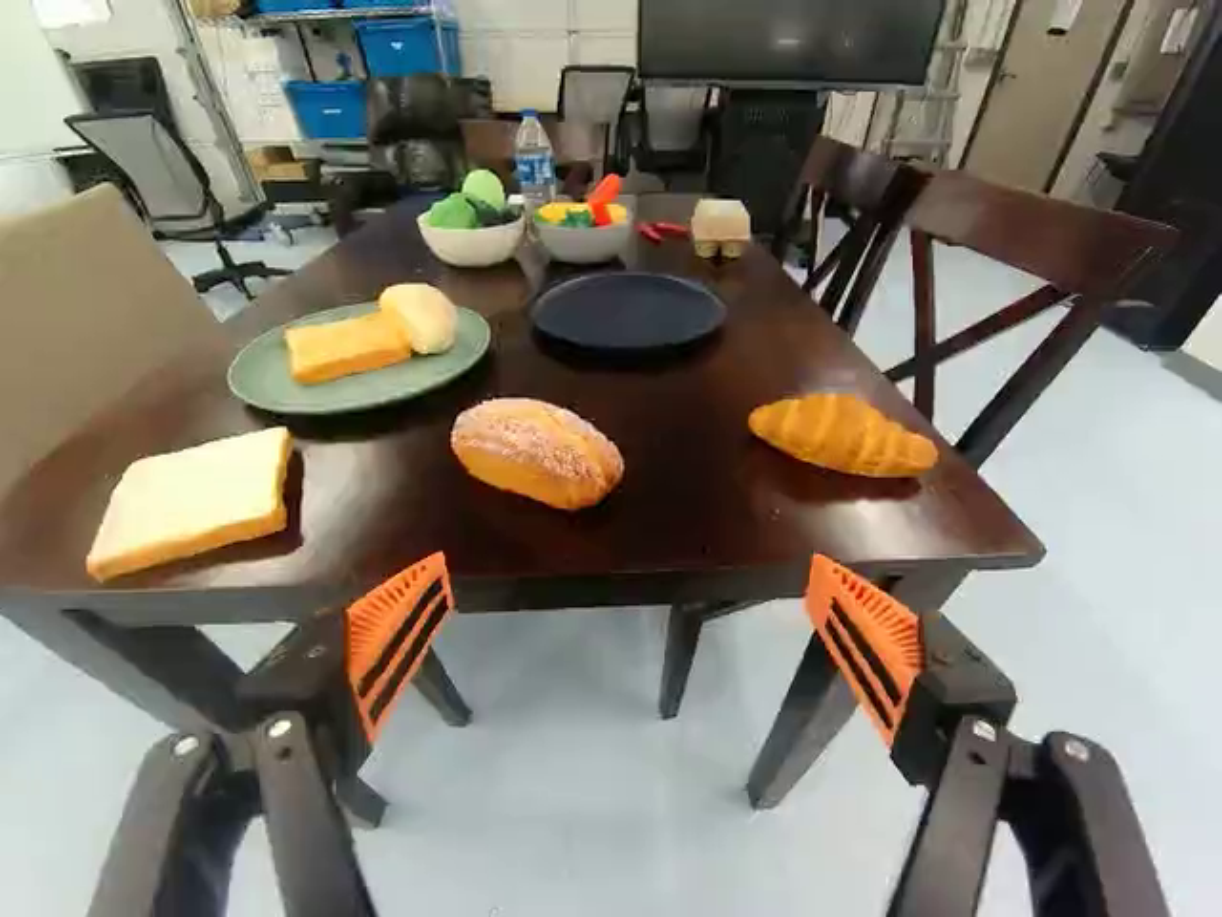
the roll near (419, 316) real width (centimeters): 6
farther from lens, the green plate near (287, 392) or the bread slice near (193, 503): green plate
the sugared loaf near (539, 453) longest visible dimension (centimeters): 12
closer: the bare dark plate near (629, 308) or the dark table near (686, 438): dark table
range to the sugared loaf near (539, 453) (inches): 12
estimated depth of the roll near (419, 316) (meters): 0.47
